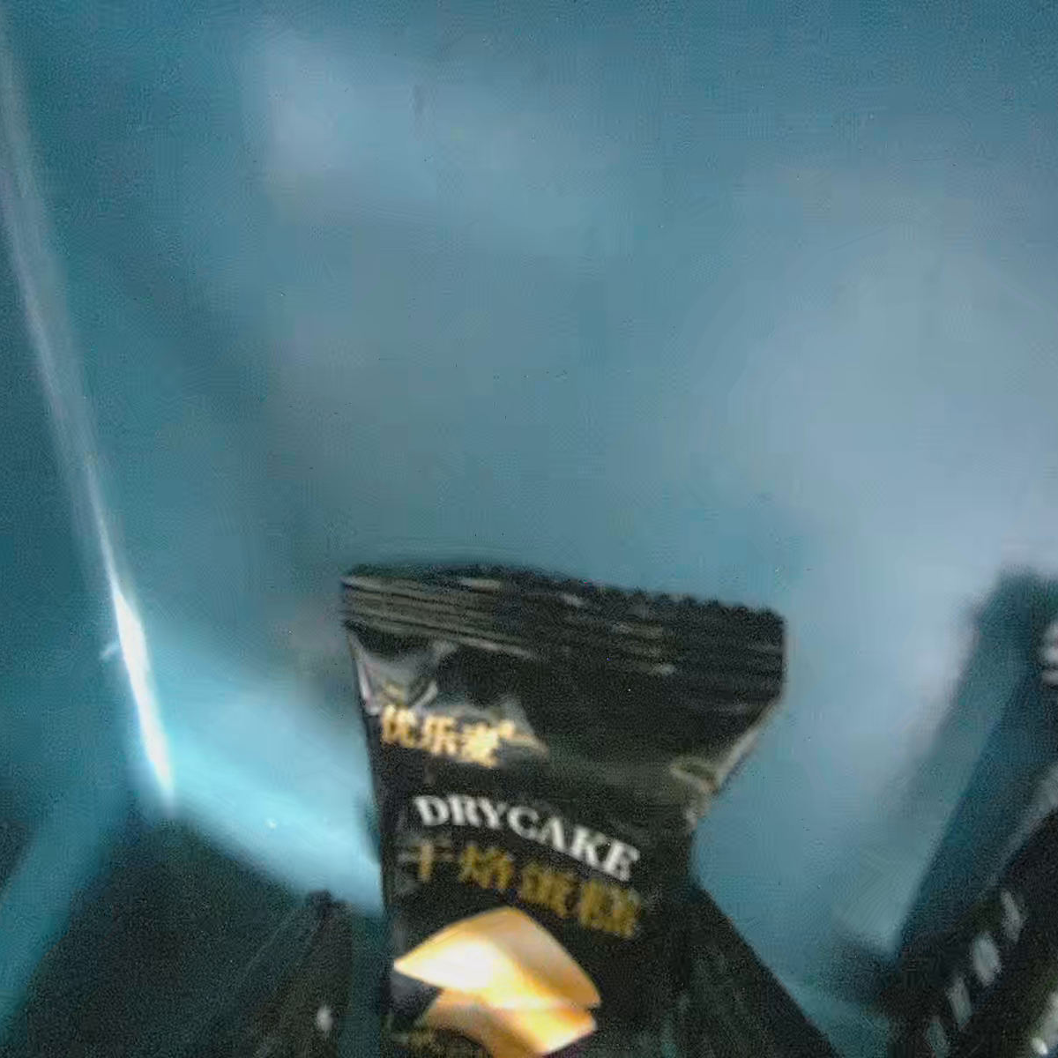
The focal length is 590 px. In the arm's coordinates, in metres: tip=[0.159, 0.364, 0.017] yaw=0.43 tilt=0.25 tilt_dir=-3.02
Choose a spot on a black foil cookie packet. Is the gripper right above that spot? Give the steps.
Black foil cookie packet: pixel (564, 707)
Spot straight below the gripper: (541, 894)
Error right in the image ≈ 0.002 m
Error up in the image ≈ 0.036 m
Image right, in the arm's axes = (cos(yaw), sin(yaw)) = (cos(0.43), sin(0.43)) = (0.909, 0.417)
Image up, in the arm's axes = (-sin(yaw), cos(yaw)) = (-0.417, 0.909)
Move = error right · image right + error up · image up = 0.002 · (0.909, 0.417) + 0.036 · (-0.417, 0.909) = (-0.013, 0.034) m
Target = tip + move = (0.159, 0.364) + (-0.013, 0.034) = (0.146, 0.398) m
Distance to move = √((-0.013)² + 0.034²) = 0.036 m
Lined up (within 0.02 m)? 0.036 ≥ 0.02, so no
